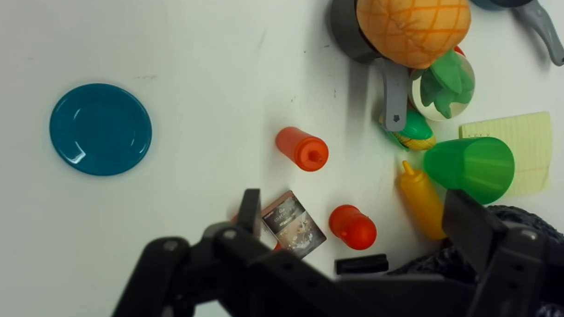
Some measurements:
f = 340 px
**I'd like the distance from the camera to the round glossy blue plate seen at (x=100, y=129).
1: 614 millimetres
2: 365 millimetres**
2

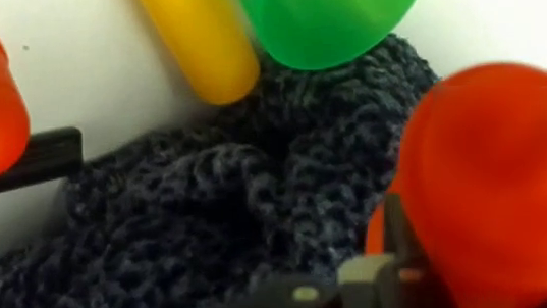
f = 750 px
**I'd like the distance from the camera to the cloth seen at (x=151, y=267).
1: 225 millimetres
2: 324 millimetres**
2

